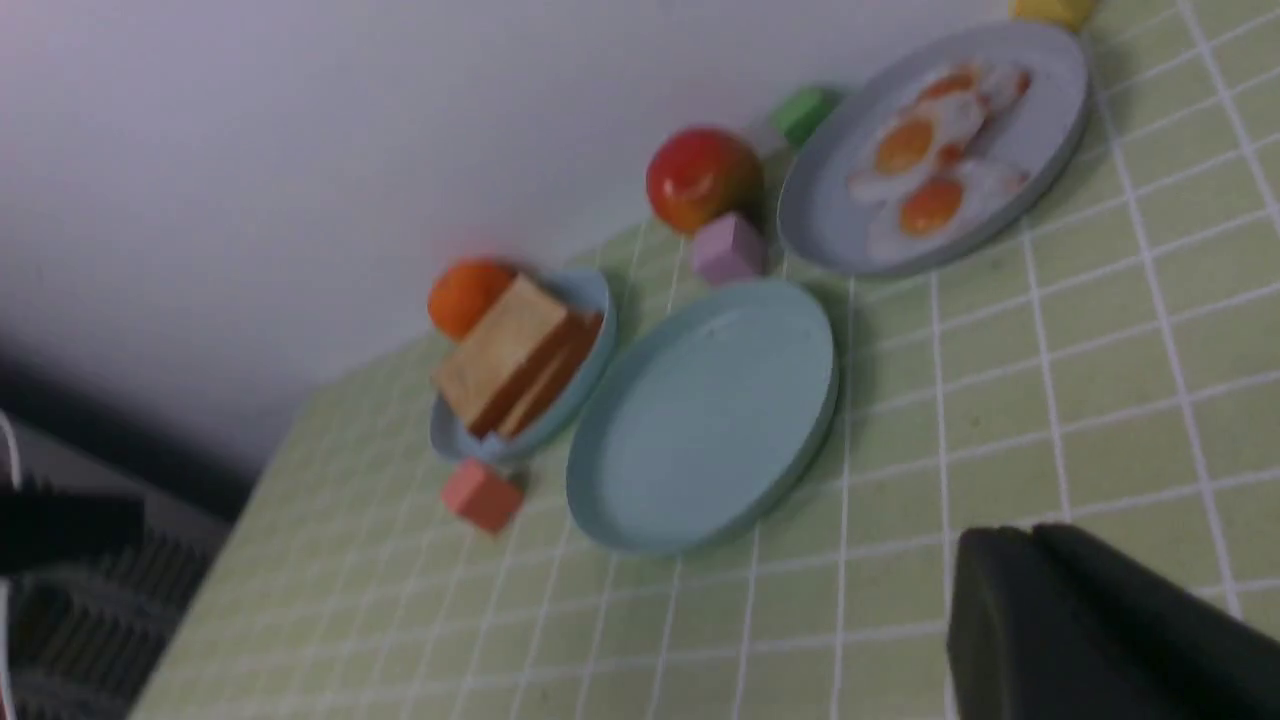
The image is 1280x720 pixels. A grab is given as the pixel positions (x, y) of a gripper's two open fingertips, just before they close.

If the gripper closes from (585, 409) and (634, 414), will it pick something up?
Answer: Yes

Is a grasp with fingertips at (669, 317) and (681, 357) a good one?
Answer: Yes

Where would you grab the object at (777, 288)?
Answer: [[779, 330], [818, 284]]

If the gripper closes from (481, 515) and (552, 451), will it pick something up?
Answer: No

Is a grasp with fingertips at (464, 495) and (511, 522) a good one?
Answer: Yes

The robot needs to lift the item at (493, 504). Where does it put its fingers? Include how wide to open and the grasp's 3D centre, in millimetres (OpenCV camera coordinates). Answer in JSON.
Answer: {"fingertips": [[466, 536], [516, 467]], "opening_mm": 56, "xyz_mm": [-112, 83, 605]}

